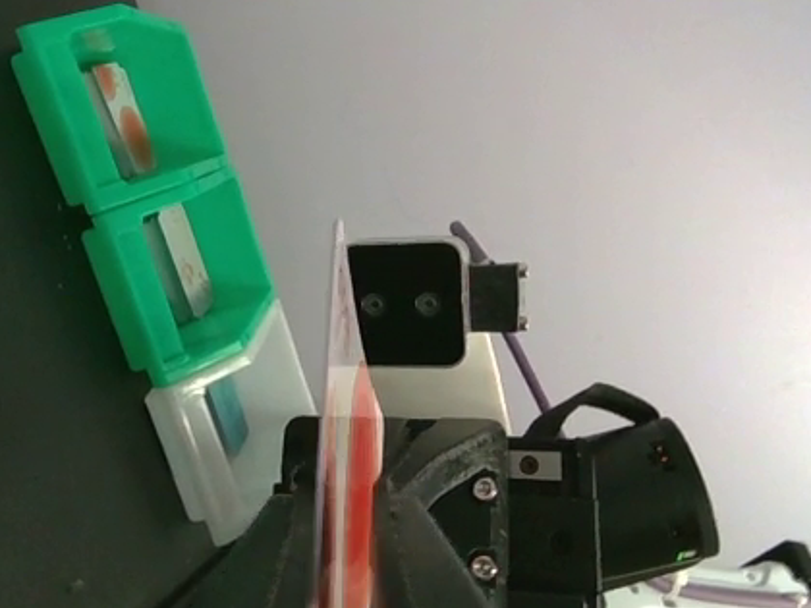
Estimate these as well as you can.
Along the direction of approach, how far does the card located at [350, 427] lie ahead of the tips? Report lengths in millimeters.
5mm
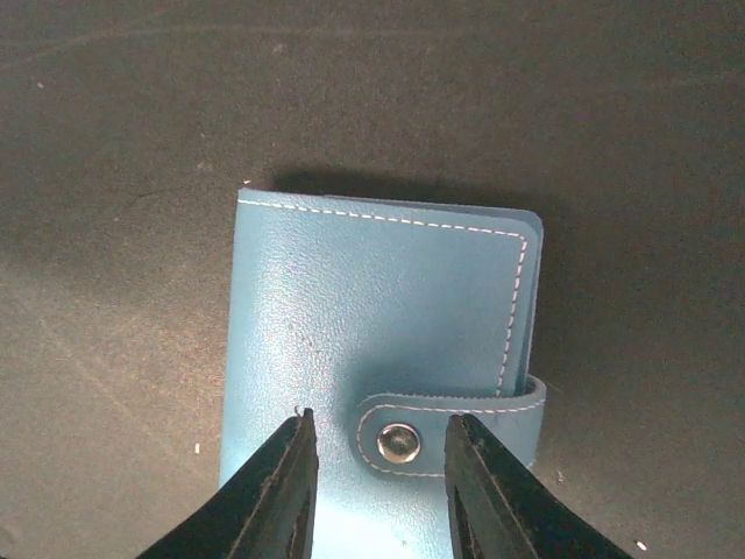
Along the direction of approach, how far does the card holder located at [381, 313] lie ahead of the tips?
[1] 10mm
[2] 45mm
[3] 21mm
3
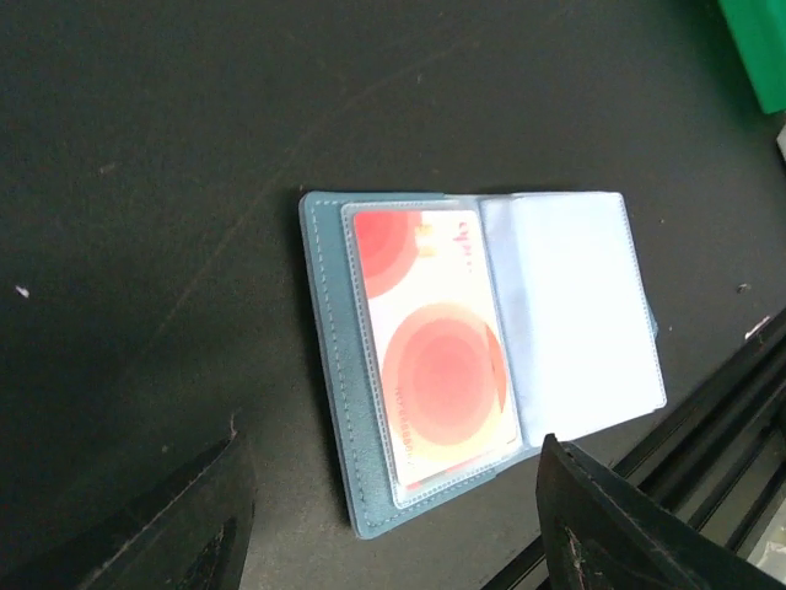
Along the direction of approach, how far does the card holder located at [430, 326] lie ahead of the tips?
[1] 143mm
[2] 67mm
2
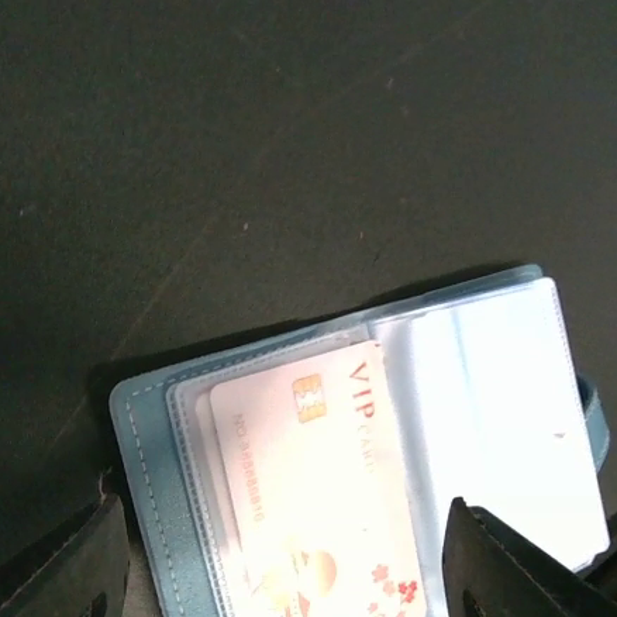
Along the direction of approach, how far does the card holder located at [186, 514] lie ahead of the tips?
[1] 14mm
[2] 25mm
2
